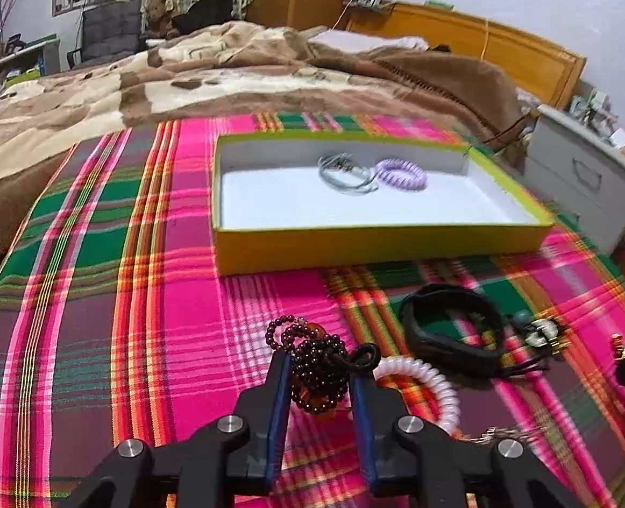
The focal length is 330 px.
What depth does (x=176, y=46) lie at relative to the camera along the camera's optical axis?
110.2 cm

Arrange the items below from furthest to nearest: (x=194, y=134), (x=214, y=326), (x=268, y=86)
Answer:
(x=268, y=86)
(x=194, y=134)
(x=214, y=326)

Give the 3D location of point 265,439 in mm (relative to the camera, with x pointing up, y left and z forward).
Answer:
(-45, 12, 71)

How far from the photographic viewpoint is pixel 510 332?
18.6 cm

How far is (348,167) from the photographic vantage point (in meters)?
0.318

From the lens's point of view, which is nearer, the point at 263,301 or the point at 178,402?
the point at 178,402

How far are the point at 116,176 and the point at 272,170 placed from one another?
154 mm

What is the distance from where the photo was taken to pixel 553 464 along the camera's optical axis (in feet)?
0.377

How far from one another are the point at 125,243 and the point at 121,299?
5.3 cm

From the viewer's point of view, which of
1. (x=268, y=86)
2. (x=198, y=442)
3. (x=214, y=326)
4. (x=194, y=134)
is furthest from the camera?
(x=268, y=86)

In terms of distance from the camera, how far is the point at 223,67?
934mm

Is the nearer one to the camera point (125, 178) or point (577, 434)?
point (577, 434)

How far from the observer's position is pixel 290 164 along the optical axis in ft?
1.021

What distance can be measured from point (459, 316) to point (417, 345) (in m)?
0.049

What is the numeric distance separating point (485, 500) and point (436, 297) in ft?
0.461

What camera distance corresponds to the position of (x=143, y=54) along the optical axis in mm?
953

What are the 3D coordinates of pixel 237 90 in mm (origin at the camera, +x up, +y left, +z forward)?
(376, 173, 681)

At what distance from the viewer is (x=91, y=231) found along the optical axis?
0.696 ft

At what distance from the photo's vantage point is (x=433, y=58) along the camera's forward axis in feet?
2.861

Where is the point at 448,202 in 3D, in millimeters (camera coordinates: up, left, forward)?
(52, -131, 299)

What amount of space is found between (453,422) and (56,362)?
20.7cm

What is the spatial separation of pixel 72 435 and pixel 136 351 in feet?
0.188

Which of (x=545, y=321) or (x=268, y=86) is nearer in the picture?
(x=545, y=321)
